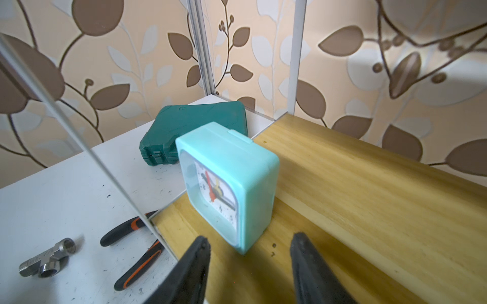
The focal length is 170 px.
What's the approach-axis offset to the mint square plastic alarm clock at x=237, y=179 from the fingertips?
7 millimetres.
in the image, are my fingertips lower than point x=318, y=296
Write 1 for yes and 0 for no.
0.
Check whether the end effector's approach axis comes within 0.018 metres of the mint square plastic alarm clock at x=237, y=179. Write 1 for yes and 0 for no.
0
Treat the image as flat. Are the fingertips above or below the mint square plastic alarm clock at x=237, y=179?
Below.
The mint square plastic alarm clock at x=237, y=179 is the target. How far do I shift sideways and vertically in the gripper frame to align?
Left: 6 millimetres / up: 37 millimetres.
